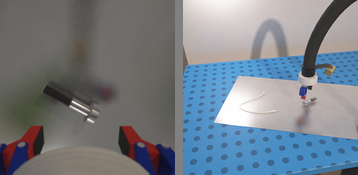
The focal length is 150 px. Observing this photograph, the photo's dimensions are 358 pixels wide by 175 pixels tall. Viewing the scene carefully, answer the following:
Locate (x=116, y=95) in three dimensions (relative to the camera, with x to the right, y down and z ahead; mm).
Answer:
(32, 9, 170)

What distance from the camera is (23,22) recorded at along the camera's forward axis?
0.149 meters

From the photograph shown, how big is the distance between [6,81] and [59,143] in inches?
3.64

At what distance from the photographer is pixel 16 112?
17.0 centimetres

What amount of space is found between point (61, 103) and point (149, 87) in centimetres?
9.8

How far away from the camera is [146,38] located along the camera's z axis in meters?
0.158

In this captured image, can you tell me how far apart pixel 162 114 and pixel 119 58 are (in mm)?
82

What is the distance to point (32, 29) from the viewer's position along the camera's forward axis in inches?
5.93

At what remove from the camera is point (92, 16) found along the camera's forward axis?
0.150 m

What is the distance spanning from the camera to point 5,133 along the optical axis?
17.5 cm

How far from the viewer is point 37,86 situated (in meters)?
0.164

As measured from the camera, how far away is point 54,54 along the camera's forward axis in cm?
15.7

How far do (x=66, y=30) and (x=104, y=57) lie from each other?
0.153 feet

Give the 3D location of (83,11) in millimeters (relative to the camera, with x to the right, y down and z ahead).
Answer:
(-4, -74, 149)

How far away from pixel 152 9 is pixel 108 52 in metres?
0.059

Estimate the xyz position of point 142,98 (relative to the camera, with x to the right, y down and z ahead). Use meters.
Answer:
(0.061, 0.012, 0.172)

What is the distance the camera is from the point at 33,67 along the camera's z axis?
0.159 metres
